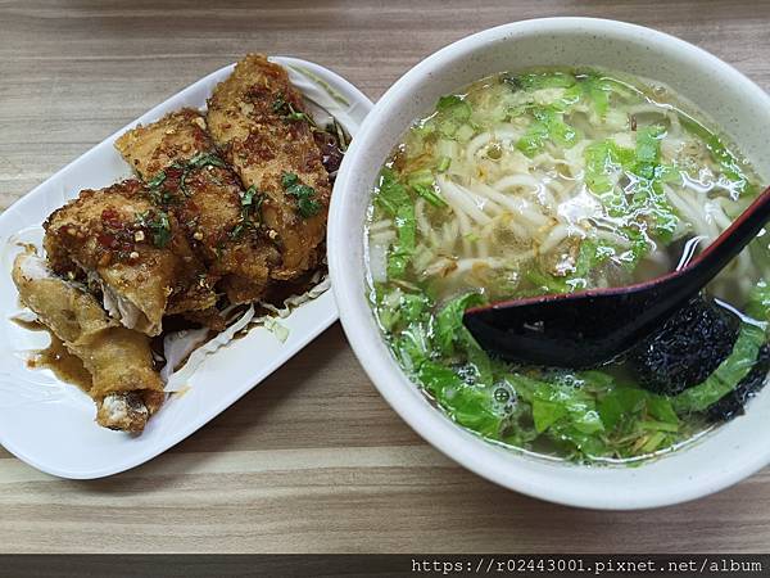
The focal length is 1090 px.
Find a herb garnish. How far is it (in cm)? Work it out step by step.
Location: (195, 165)
Endpoints: (161, 181), (218, 157)
Size in pixels = sqrt((218 - 161)^2 + (181 - 157)^2) = 62 px
Real size: about 2.8 cm
Depth = focal length * real size / size in pixels = 1090 * 2.8 / 62 = 49.2 cm
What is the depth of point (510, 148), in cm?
42.8
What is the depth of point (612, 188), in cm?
42.0
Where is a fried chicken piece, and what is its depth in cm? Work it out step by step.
Location: (273, 157)
Endpoints: (240, 62), (312, 265)
Size in pixels = sqrt((312 - 240)^2 + (265 - 62)^2) = 215 px
Real size: about 9.6 cm
Depth = focal length * real size / size in pixels = 1090 * 9.6 / 215 = 48.7 cm
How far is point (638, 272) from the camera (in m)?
0.409
